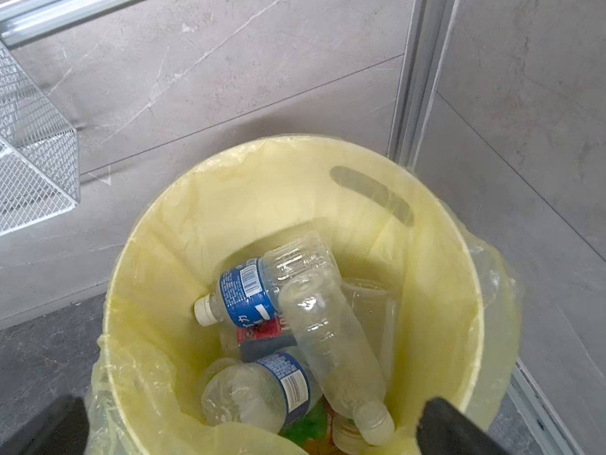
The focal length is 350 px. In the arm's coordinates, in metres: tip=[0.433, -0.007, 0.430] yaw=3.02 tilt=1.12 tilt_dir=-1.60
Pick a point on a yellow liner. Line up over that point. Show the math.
Yellow liner: at (154, 439)
Where the gripper would land: (290, 452)
Gap right in the image ≈ -0.082 m
Gap up in the image ≈ 0.008 m
Image right, in the arm's axes = (cos(yaw), sin(yaw)) = (cos(3.02), sin(3.02)) = (-0.993, 0.121)
Image up, in the arm's axes = (-sin(yaw), cos(yaw)) = (-0.121, -0.993)
Move = gap right × image right + gap up × image up = -0.082 × (-0.993, 0.121) + 0.008 × (-0.121, -0.993) = (0.080, -0.018) m
Target = tip + move = (0.433, -0.007) + (0.080, -0.018) = (0.513, -0.025) m
Length of the move = √(0.080² + (-0.018)²) = 0.082 m
Lined up to begin with (within 0.02 m)? 0.082 ≥ 0.02, so no
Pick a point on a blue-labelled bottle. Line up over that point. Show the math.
Blue-labelled bottle: at (249, 295)
Where the gripper would land: (290, 452)
Gap right in the image ≈ -0.039 m
Gap up in the image ≈ 0.132 m
Image right, in the arm's axes = (cos(yaw), sin(yaw)) = (cos(3.02), sin(3.02)) = (-0.993, 0.121)
Image up, in the arm's axes = (-sin(yaw), cos(yaw)) = (-0.121, -0.993)
Move = gap right × image right + gap up × image up = -0.039 × (-0.993, 0.121) + 0.132 × (-0.121, -0.993) = (0.023, -0.136) m
Target = tip + move = (0.433, -0.007) + (0.023, -0.136) = (0.456, -0.143) m
Length of the move = √(0.023² + (-0.136)²) = 0.138 m
Lined up to begin with (within 0.02 m)? 0.138 ≥ 0.02, so no
